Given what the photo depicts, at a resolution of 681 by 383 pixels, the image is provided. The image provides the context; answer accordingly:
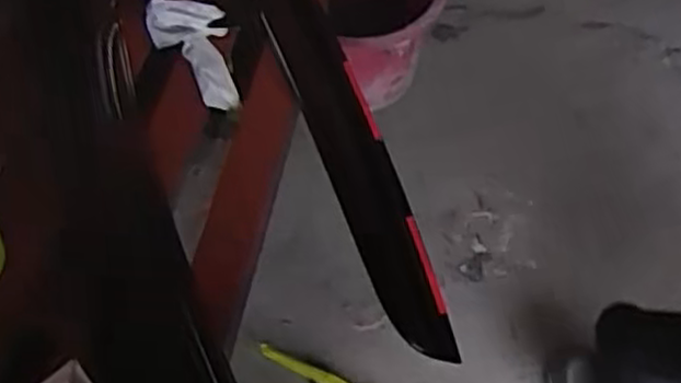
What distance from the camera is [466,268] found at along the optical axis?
136.3 cm

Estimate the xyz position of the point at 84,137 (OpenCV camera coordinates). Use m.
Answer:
(-0.251, -0.053, 0.809)

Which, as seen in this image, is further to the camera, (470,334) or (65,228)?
(470,334)

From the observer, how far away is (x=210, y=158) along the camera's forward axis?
1.399 meters

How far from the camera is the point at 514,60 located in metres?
1.748

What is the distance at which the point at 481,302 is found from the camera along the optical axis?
131.5cm

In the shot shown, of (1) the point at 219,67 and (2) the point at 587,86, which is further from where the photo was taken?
(2) the point at 587,86

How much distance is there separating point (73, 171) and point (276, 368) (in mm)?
526

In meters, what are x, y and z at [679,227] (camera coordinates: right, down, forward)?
(0.668, 0.070, 1.607)

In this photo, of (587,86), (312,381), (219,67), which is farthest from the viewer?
(587,86)

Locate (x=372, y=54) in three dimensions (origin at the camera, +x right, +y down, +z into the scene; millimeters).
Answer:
(54, -229, 1358)

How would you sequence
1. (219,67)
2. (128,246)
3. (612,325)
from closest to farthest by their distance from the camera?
(128,246) → (219,67) → (612,325)

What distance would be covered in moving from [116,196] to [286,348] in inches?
21.17

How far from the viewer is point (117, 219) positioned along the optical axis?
2.616 ft

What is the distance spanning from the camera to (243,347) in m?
1.216

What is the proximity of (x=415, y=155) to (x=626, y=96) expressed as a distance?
1.604 ft

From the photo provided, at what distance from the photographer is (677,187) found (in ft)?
5.454

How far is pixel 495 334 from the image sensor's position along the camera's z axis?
1.261 m

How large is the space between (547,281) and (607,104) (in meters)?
0.516

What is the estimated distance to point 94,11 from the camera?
1.059 m

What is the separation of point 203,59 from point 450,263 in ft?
2.024

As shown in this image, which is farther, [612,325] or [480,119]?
[480,119]

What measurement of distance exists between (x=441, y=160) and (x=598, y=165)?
0.348 metres
